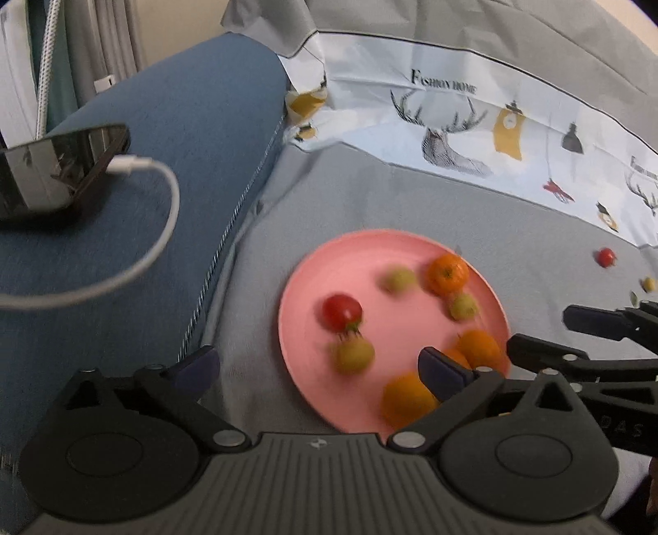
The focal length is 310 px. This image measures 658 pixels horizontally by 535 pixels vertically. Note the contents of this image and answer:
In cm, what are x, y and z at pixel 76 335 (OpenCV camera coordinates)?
(-10.8, 2.7, 10.1)

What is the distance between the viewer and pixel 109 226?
0.125 metres

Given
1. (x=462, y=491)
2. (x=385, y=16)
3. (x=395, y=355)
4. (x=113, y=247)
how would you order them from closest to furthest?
(x=462, y=491), (x=113, y=247), (x=395, y=355), (x=385, y=16)

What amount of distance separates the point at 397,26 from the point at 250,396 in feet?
1.884

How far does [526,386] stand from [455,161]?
1.465 ft

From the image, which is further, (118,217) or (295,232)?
(295,232)

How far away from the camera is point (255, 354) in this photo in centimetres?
21.4

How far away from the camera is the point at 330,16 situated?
376 mm

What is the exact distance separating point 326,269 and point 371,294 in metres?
0.045

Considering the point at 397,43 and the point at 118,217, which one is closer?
the point at 118,217

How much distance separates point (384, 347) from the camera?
0.788ft

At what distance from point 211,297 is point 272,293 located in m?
0.051

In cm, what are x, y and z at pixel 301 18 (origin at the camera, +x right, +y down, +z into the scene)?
(-3.3, -41.2, 36.3)

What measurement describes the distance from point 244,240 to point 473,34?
0.528 metres

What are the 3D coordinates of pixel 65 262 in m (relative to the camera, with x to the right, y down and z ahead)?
(-0.117, -0.006, 0.103)

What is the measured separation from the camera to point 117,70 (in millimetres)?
509

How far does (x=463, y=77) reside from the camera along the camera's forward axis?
41.9 cm

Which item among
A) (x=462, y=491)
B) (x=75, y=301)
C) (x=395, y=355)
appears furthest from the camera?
(x=395, y=355)

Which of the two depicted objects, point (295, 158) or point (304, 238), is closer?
point (304, 238)

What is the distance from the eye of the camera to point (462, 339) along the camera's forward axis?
229mm

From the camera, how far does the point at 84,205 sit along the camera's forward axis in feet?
0.352

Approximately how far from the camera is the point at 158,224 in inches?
6.09

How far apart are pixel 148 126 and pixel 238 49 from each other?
10.26 inches
